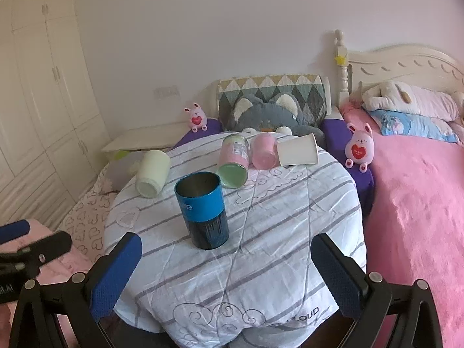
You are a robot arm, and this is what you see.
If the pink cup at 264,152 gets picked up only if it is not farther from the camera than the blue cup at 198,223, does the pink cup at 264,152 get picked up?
no
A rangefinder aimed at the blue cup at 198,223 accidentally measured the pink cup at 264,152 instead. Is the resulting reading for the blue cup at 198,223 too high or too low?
too high
